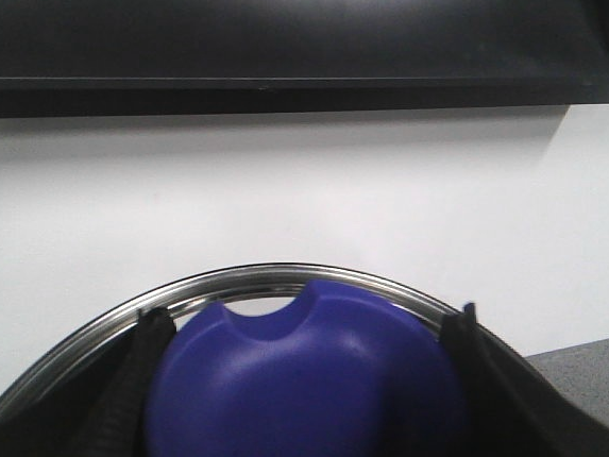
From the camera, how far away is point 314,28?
330mm

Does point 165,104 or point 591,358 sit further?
point 591,358

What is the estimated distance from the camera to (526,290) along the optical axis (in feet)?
1.821

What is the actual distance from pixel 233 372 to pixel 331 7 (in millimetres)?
298

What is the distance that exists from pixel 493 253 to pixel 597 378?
0.191 meters

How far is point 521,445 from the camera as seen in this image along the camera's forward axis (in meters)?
0.071

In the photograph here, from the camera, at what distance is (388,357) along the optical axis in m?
0.098

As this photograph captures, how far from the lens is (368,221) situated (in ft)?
1.498

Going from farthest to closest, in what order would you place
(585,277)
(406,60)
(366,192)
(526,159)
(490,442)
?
(585,277), (526,159), (366,192), (406,60), (490,442)

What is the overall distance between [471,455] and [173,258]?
347 millimetres

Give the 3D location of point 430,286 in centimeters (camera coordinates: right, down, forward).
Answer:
(12.3, 5.6, 51.1)

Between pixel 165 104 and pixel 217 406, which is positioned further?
pixel 165 104

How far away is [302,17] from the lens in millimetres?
328

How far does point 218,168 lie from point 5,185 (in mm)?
140

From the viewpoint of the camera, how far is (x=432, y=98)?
35.7cm

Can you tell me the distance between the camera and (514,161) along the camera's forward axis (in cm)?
48.2

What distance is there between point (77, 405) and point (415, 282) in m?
0.451

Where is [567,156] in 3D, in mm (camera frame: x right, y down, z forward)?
(253, -69, 501)

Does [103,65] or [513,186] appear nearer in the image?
[103,65]

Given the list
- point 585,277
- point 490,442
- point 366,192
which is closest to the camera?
point 490,442

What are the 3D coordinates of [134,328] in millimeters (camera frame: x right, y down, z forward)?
(-31, 18, 97)

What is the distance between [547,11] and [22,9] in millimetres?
362

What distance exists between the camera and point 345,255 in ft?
1.523
